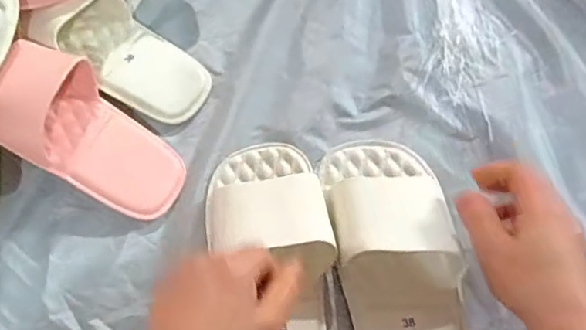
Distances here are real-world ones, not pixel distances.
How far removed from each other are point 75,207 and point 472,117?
1.230 ft

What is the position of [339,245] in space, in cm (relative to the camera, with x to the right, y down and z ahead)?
(3.3, 6.4, 45.6)

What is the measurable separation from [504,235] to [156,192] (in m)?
0.269

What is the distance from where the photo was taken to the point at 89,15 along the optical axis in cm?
53.5

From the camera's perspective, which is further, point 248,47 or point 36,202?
point 248,47

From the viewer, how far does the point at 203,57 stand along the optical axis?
56.1 centimetres

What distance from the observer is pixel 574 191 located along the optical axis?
1.771 feet

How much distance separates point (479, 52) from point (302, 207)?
0.252m

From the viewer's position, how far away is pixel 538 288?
40.0 cm

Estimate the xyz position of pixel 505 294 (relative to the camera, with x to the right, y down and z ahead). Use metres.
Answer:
(0.140, 0.090, 0.415)

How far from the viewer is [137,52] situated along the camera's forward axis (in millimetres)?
536

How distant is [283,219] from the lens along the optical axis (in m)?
0.456

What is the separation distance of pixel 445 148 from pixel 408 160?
0.045 m

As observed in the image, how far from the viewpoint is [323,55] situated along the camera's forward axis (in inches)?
22.43

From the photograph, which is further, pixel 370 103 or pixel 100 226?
pixel 370 103

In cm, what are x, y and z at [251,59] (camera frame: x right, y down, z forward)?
(-4.5, -10.5, 56.5)

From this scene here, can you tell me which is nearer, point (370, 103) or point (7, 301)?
point (7, 301)

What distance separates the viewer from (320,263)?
483 mm

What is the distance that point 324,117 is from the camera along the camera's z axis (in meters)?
0.538

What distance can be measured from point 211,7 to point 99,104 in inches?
6.82

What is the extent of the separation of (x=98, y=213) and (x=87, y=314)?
89mm
